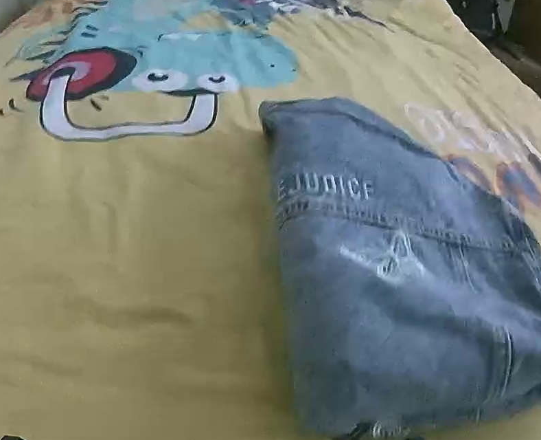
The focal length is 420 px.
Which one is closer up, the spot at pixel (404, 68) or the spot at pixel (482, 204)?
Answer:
The spot at pixel (482, 204).
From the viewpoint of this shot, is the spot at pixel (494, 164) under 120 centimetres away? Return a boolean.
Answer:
True
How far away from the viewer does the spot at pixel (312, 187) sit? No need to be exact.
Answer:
33 centimetres.
